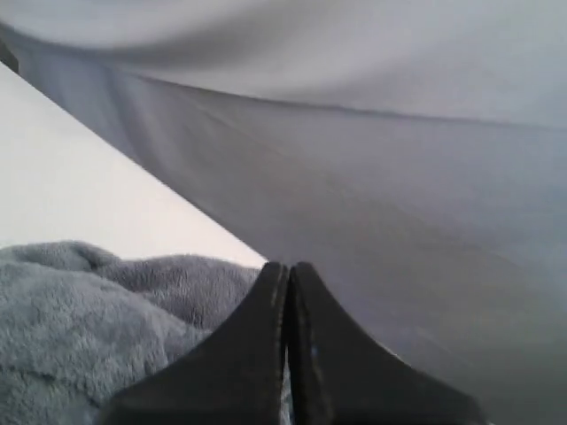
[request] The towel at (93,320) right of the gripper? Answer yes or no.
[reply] No.
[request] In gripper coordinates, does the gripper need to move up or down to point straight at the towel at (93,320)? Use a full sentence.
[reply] To aim directly at the towel at (93,320), the end effector must shift, in its own frame, down.
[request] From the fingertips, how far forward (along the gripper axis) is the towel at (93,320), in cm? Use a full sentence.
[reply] The approach depth from the fingertips to the towel at (93,320) is about 10.0cm.
